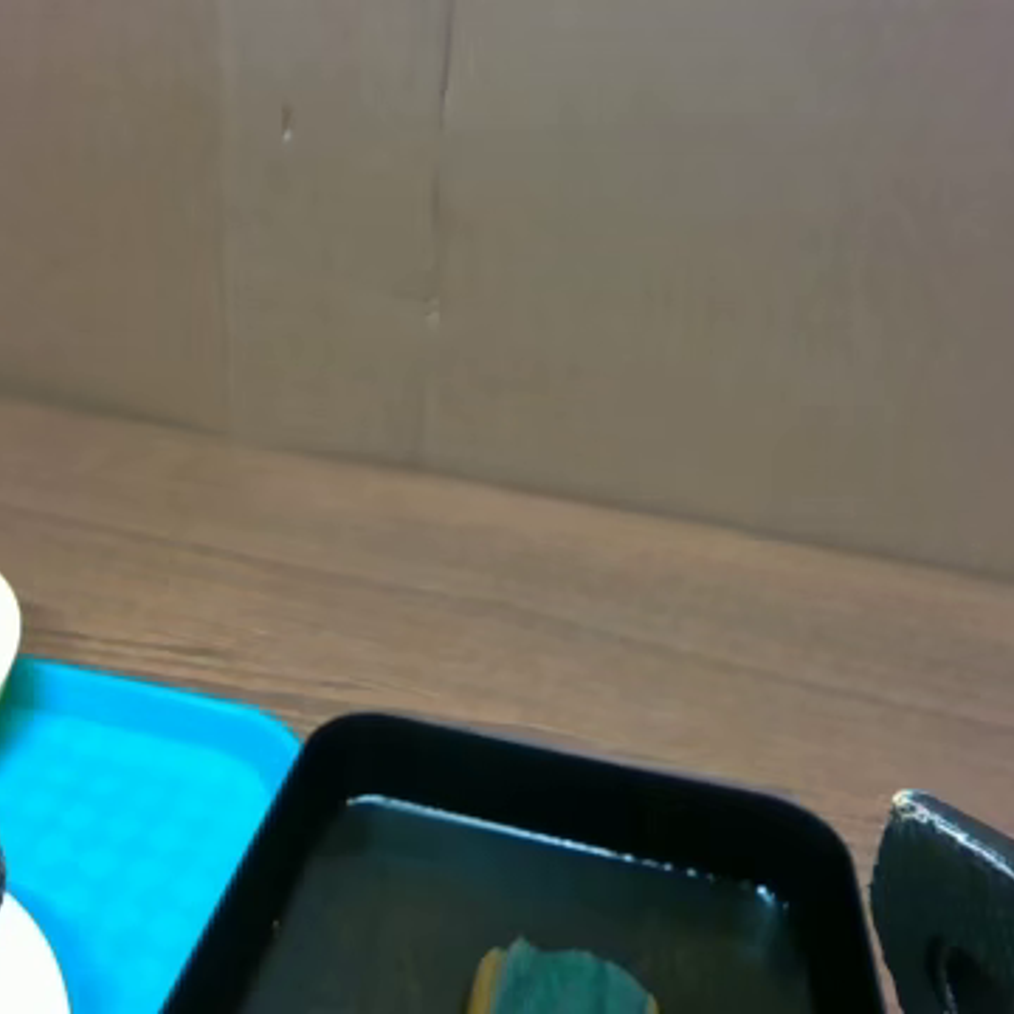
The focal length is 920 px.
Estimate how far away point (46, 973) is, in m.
0.255
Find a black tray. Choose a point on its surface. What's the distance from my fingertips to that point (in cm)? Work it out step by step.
Where the fingertips would meet: pixel (429, 839), depth ≈ 9.5 cm
Black tray: pixel (449, 843), depth ≈ 33.5 cm
Ahead = object depth - fingertip depth = 33.5 - 9.5 = 24.0 cm
Right of the fingertips ≈ 0.7 cm
Down from the fingertips ≈ 9.0 cm
Distance = sqrt(ahead^2 + right^2 + down^2) = sqrt(24.0^2 + 0.7^2 + 9.0^2) = 25.6 cm
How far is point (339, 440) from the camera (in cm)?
67.1
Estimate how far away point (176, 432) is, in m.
0.688
